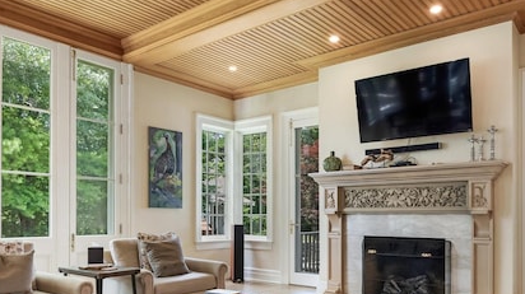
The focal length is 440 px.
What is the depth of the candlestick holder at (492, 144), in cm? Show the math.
Endpoints: (492, 124), (492, 160)
Real span ≈ 36.6 cm
Span in the image = 160 - 124 = 36 px
Distance = focal length * real span / span in the image = 440 * 36.6 / 36 = 447.3 cm
